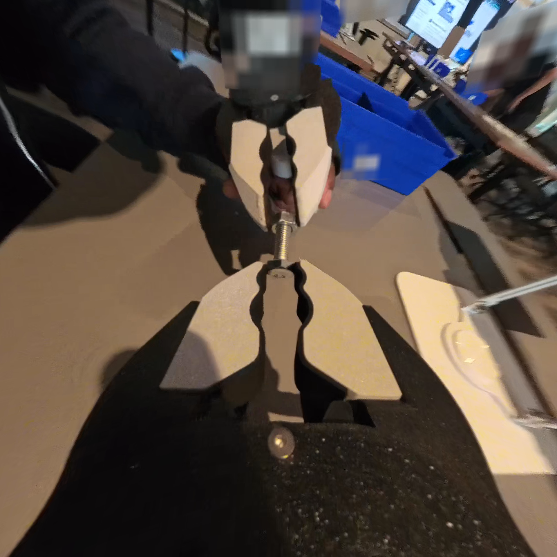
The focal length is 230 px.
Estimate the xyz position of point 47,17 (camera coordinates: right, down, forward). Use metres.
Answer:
(-0.217, -0.245, 0.220)

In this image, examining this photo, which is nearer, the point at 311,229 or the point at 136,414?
the point at 136,414

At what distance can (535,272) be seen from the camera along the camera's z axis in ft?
8.478

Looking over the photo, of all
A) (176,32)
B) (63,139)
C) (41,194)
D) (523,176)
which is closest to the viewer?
(41,194)

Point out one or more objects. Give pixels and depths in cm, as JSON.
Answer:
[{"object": "tan table", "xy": [90, 271], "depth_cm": 18.9}, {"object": "silver bolt", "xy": [281, 244], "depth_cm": 14.0}, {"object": "white tray", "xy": [446, 361], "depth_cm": 27.1}, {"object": "nut", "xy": [286, 217], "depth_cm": 14.5}]

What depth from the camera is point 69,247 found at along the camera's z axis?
19.2cm

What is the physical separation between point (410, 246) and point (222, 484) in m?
0.429

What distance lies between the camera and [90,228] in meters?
0.208

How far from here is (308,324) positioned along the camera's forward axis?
8.5 cm

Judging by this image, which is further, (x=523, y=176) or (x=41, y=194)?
(x=523, y=176)

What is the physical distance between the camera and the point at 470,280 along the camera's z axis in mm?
401

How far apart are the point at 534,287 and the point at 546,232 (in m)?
4.322

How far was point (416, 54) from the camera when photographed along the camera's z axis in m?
3.295

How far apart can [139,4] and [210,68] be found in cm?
362.0

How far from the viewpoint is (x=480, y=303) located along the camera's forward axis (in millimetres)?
318

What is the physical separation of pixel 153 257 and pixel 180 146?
0.155 metres

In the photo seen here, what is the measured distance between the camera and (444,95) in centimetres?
230.3

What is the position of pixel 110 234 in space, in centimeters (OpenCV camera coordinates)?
(-15.2, -4.0, 21.2)
